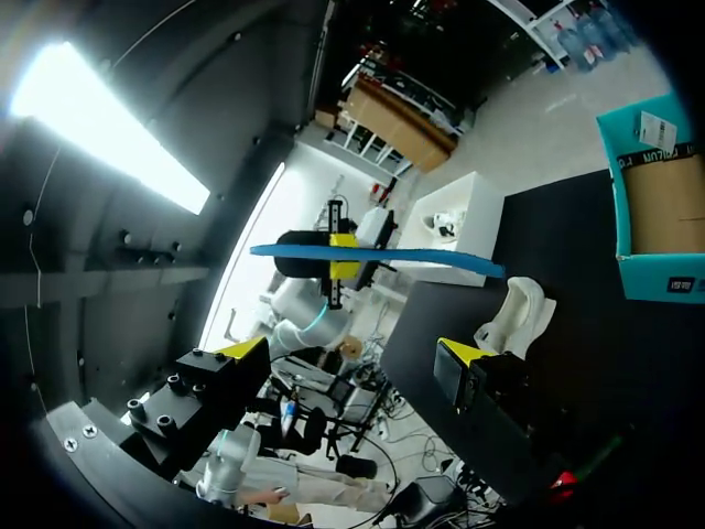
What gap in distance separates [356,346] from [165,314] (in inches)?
156.50

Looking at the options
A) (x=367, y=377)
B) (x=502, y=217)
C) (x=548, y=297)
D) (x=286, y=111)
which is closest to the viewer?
(x=548, y=297)

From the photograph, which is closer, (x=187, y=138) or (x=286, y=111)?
(x=187, y=138)

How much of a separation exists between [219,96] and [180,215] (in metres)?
1.957

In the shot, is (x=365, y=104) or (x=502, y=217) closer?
(x=502, y=217)

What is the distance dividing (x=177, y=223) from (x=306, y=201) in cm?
267.1

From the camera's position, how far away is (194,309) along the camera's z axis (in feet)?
13.932

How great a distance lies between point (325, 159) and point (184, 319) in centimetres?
486.5

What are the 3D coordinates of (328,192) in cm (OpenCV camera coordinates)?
(-54.7, -145.0, 484.9)

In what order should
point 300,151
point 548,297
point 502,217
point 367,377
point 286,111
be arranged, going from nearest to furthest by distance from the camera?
point 548,297 → point 502,217 → point 367,377 → point 286,111 → point 300,151

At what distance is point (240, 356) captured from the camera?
0.083 metres

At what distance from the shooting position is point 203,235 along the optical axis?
4.085 m

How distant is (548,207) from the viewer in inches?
16.92

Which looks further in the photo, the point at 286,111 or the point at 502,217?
the point at 286,111

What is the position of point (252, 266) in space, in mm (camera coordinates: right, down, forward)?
(-2111, 128, 4544)

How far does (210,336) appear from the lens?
4.335 meters

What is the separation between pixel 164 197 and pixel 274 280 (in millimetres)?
1192

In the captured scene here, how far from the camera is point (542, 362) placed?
0.999ft

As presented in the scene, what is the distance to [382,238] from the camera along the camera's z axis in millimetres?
1808

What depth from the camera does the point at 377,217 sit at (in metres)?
1.878

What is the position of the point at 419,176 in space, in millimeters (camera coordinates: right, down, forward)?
(1159, -1486, 3884)

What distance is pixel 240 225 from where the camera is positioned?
449.6 centimetres

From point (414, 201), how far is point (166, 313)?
529.4 cm
